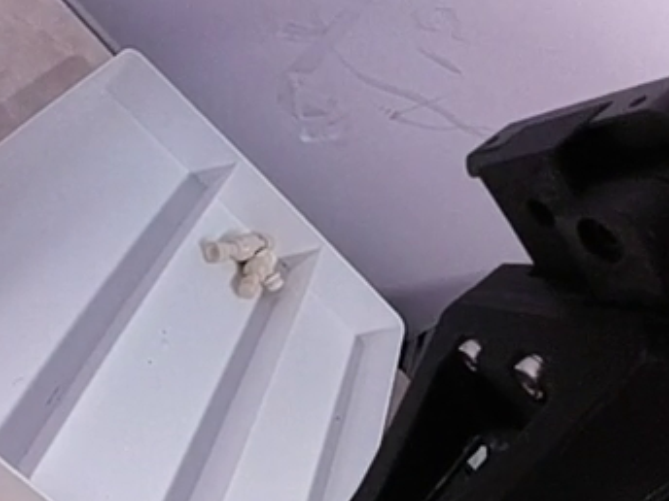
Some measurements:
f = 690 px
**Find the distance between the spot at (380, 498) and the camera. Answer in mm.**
The range from the camera to the spot at (380, 498) is 112 mm.

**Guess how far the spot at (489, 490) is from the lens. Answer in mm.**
In this image, the depth of the spot at (489, 490) is roughly 89 mm.

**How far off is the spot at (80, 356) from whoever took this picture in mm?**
The range from the camera to the spot at (80, 356) is 308 mm.

